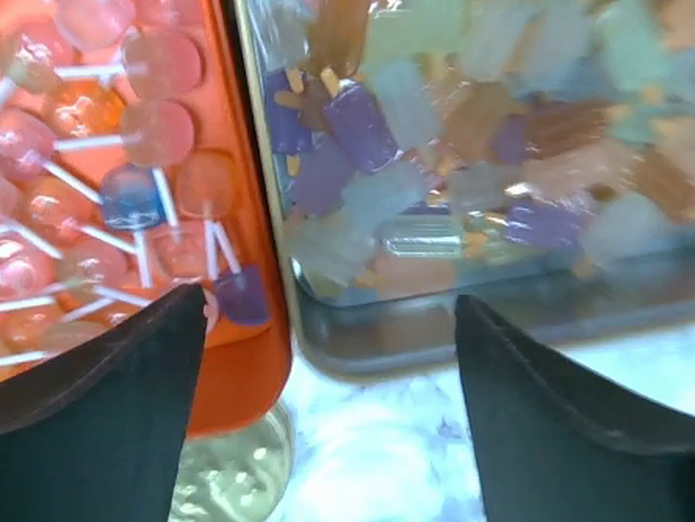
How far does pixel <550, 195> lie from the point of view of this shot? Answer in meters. It's about 0.227 m away.
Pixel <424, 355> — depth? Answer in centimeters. The camera is 21.1 cm from pixel <424, 355>.
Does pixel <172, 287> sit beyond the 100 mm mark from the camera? Yes.
